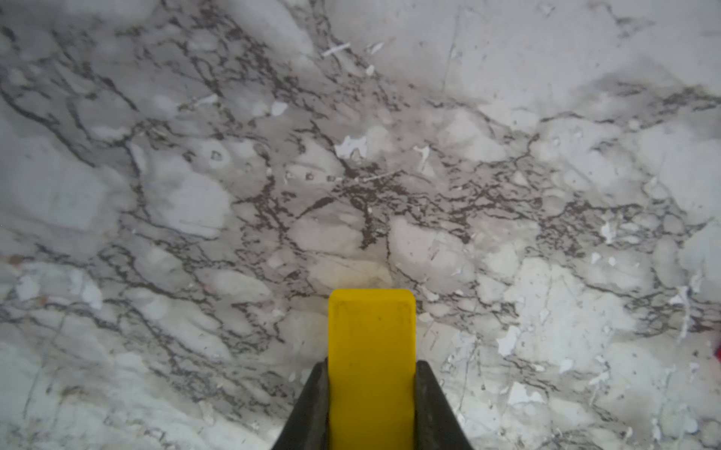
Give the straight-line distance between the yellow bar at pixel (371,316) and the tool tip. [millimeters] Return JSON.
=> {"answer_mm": 26}
